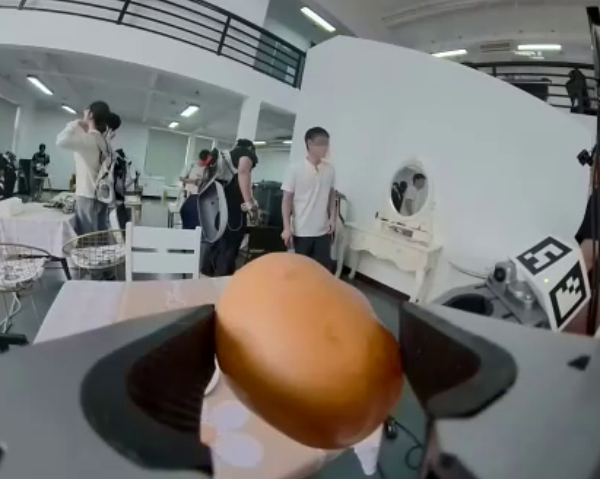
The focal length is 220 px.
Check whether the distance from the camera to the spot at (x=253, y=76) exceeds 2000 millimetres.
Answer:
Yep.
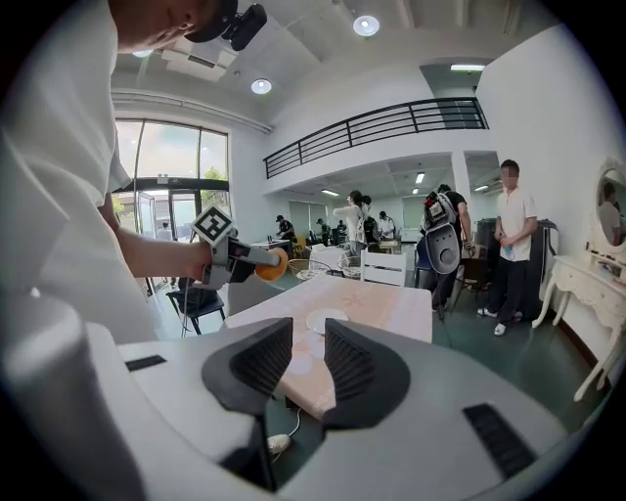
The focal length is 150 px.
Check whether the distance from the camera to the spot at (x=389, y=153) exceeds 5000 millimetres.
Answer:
Nope.
